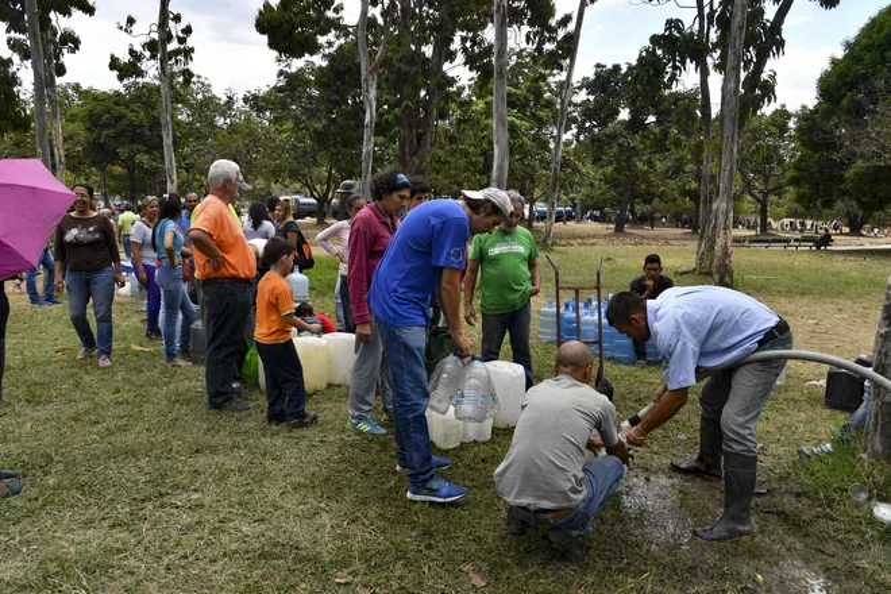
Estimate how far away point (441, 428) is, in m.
4.469
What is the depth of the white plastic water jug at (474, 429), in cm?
459.8
